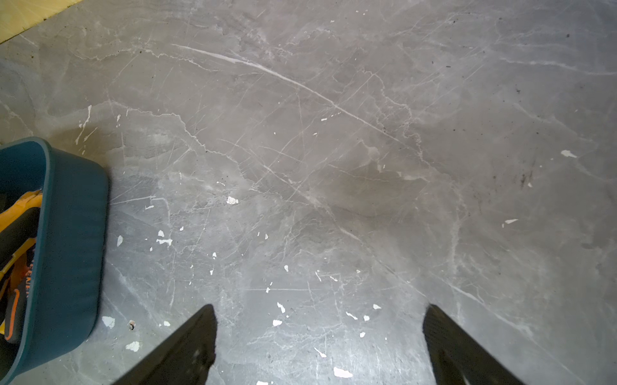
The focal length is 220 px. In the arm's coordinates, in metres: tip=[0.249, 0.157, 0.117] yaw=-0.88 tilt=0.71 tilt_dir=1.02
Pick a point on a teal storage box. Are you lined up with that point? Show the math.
Teal storage box: at (80, 243)
Going straight down, the gripper lands at: (348, 277)
Error right in the picture ≈ -0.307 m
Error up in the picture ≈ 0.027 m
Picture right, in the arm's axes = (cos(yaw), sin(yaw)) = (cos(-0.88), sin(-0.88)) = (0.637, -0.771)
Picture up, in the arm's axes = (-sin(yaw), cos(yaw)) = (0.771, 0.637)
Move = error right · picture right + error up · picture up = -0.307 · (0.637, -0.771) + 0.027 · (0.771, 0.637) = (-0.175, 0.254) m
Target = tip + move = (0.249, 0.157) + (-0.175, 0.254) = (0.074, 0.411) m
Distance to move = √((-0.175)² + 0.254²) = 0.308 m
Lined up (within 0.02 m)? 0.308 ≥ 0.02, so no
